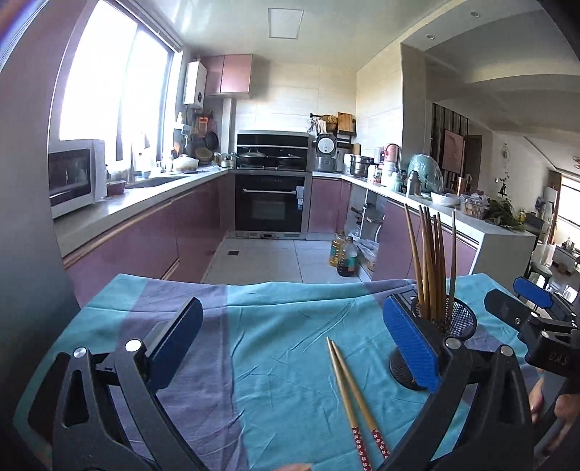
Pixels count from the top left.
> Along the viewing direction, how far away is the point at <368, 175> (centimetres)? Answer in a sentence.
The camera is separated from the point at <368, 175> by 204 cm.
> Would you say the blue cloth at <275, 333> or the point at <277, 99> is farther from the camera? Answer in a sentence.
As for the blue cloth at <275, 333> and the point at <277, 99>, the farther away is the point at <277, 99>.
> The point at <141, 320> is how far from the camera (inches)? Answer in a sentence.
The camera is separated from the point at <141, 320> by 10 in.
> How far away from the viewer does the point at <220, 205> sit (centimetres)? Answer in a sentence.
Measured from the camera, the point at <220, 205> is 217 cm away.
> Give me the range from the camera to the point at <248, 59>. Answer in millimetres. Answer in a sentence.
Seen from the camera, the point at <248, 59> lies at a depth of 2079 mm.
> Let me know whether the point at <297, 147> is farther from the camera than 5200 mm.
Nope
